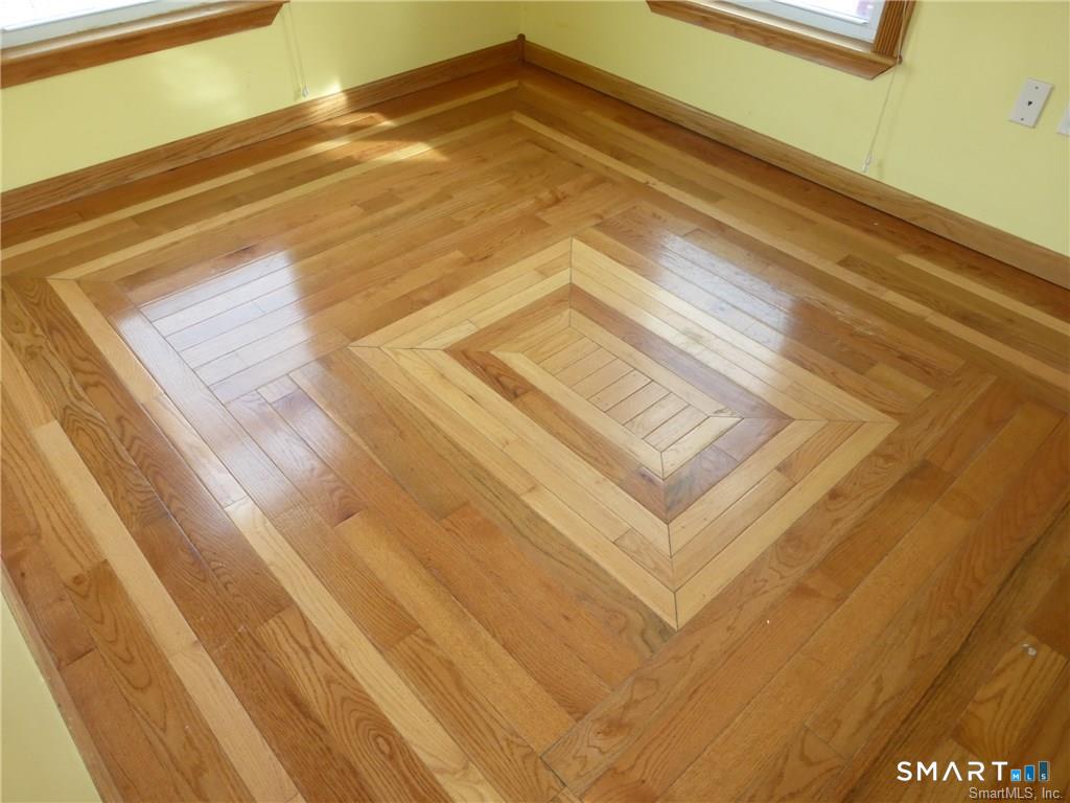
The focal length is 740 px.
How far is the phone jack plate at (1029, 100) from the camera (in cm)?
201.1
